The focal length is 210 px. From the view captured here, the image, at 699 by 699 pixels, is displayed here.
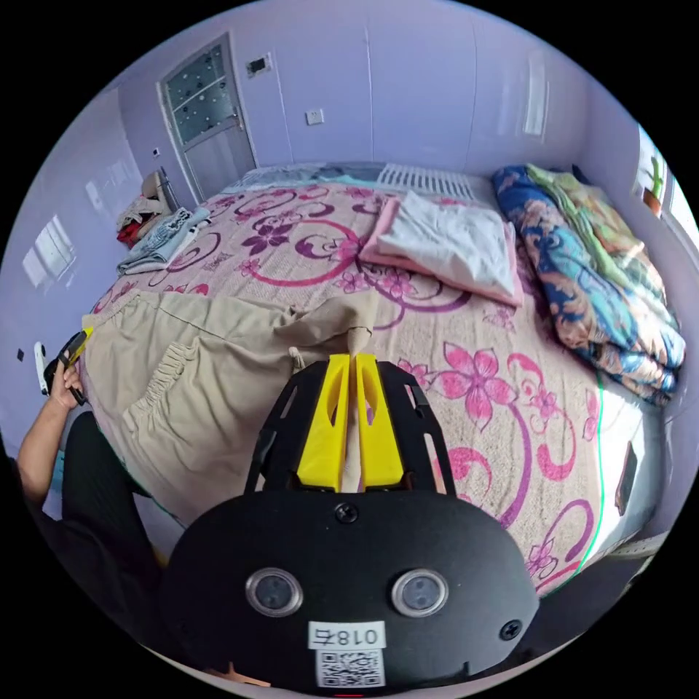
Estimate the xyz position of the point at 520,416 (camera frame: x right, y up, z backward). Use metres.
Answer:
(0.216, -0.075, -0.204)

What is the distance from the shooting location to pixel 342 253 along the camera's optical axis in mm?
360

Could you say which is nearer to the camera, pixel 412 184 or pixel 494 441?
pixel 494 441

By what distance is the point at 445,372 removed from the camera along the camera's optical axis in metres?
0.236

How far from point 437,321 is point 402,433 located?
9.72 inches

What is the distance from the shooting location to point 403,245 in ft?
0.912

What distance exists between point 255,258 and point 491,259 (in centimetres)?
46.0

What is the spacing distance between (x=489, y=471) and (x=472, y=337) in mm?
178

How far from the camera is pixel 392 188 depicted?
0.567m

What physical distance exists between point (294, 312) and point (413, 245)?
0.208 meters

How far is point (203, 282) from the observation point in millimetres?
355

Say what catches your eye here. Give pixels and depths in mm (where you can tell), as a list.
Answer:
- door (207,109)
- bed (465,378): 230 mm
- pants (210,364)
- colourful quilt (596,283)

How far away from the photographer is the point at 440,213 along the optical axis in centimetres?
39.0

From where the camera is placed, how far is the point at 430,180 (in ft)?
2.104

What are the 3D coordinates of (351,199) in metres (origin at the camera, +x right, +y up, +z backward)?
(-0.001, 0.455, -0.496)

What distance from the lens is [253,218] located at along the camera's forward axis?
0.478 m

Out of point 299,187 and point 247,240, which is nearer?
point 247,240

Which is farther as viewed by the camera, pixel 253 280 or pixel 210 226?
pixel 210 226
